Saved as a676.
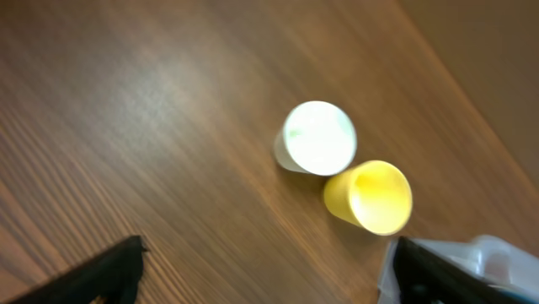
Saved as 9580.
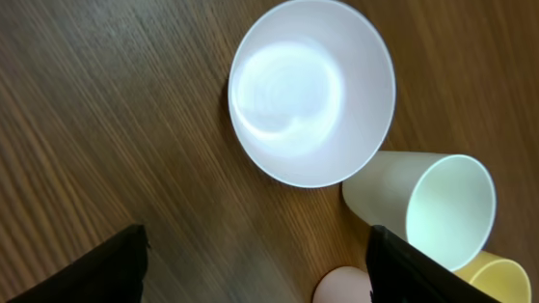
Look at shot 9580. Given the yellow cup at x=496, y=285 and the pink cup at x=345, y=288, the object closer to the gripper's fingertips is the pink cup.
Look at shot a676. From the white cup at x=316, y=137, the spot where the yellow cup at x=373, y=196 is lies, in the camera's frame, 76 mm right, 70 mm down and 31 mm forward.
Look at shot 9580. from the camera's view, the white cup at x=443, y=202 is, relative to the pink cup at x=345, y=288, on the right.
